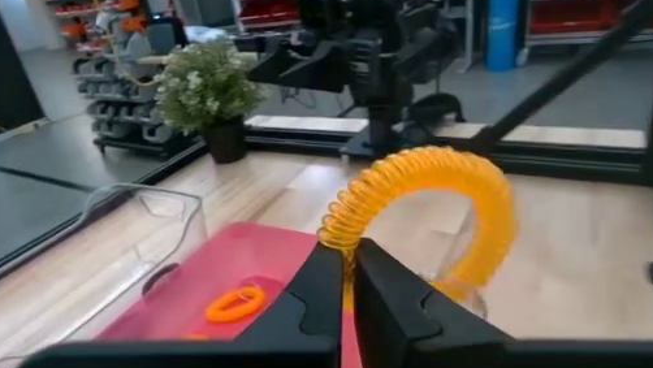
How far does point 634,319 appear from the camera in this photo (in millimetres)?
371

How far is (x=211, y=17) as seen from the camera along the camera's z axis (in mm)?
5423

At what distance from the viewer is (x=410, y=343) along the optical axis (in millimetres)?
61

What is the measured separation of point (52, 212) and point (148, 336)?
10.069 ft

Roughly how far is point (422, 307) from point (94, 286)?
1.758 ft

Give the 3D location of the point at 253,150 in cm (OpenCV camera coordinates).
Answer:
(-14.8, -6.8, 84.0)

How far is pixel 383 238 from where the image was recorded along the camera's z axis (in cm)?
52.6

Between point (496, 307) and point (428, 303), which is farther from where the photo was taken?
point (496, 307)

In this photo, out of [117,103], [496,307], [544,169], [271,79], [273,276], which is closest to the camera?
[496,307]

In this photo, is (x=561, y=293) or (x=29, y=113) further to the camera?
(x=29, y=113)

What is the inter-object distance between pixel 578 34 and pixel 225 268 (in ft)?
15.565

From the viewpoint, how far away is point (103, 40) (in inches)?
119.42

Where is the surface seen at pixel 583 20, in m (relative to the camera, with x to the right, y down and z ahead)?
(2.442, -1.562, 4.095)

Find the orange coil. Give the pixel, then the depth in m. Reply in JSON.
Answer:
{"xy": [342, 232], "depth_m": 0.100}

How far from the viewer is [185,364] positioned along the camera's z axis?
0.034 m

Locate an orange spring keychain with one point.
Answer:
[436,190]

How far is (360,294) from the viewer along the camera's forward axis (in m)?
0.089

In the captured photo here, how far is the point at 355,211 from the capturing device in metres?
0.101

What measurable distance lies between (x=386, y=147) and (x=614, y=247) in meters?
0.342
